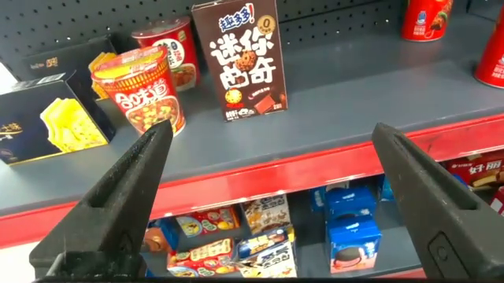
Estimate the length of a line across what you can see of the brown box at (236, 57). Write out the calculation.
True size ≈ 8.7 cm
Endpoints: (208, 63), (281, 49)
Size in the image = √((281 - 208)² + (63 - 49)²) = 74 px
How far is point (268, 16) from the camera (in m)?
0.28
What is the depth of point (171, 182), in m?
0.30
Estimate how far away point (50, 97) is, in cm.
31.7
